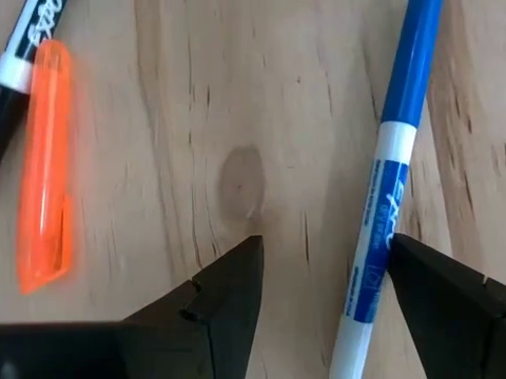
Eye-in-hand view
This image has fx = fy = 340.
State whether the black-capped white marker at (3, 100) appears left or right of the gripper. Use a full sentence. With respect to the fingers, the black-capped white marker at (3, 100) is located on the left.
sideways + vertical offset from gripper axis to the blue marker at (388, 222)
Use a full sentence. Relative to where the gripper currently aims, the blue marker at (388, 222) lies 1.1 cm to the right and 1.8 cm up.
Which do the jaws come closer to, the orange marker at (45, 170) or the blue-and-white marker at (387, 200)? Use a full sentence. Checking the orange marker at (45, 170) against the blue-and-white marker at (387, 200), the one nearer my gripper is the blue-and-white marker.
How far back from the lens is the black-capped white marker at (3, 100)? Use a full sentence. The range from the camera to the black-capped white marker at (3, 100) is 9.3 cm.
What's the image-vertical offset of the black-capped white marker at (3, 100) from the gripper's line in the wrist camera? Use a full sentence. In the gripper's frame, the black-capped white marker at (3, 100)'s up/down displacement from the approach line is 4.6 cm up.
